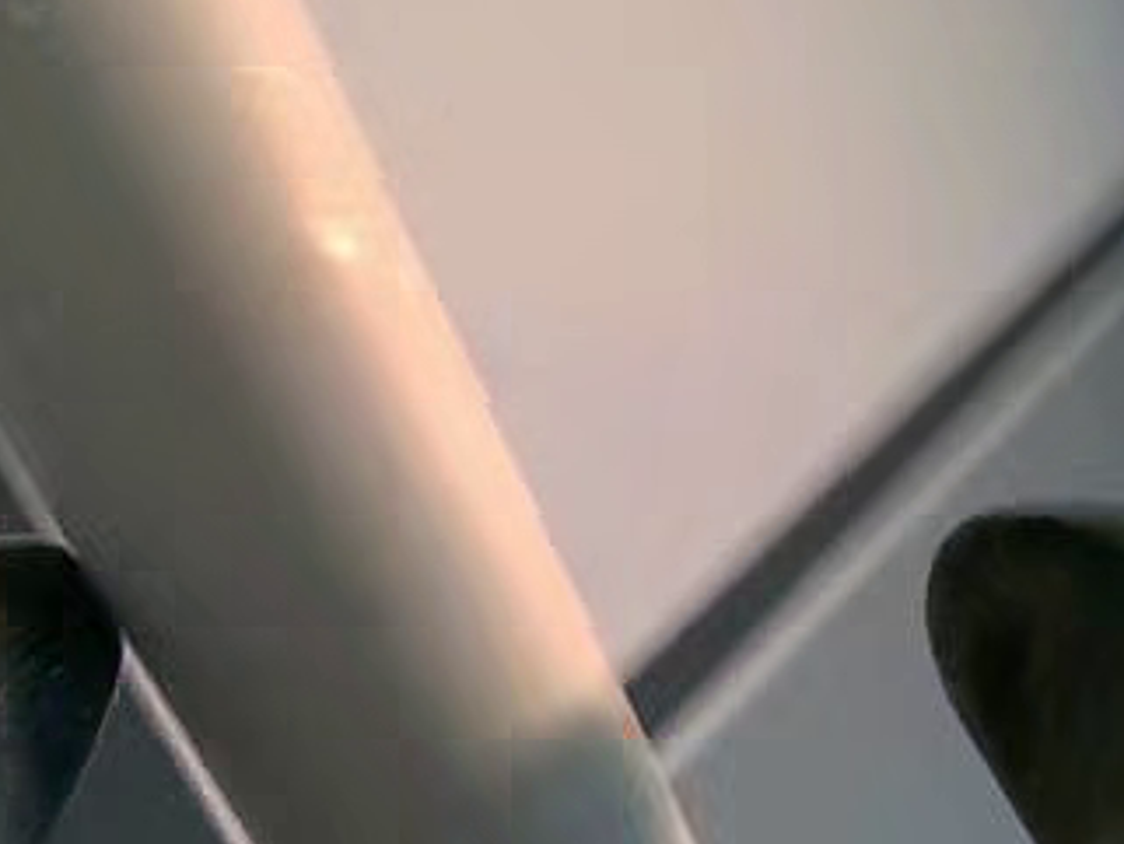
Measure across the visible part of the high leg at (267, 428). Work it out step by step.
True size: about 2.7 cm
Edge pixels: (70, 543), (449, 324)
Size in pixels = sqrt((449 - 70)^2 + (543 - 324)^2) = 438 px
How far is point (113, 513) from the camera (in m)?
0.084
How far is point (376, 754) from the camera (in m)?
0.085
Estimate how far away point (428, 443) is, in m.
0.084
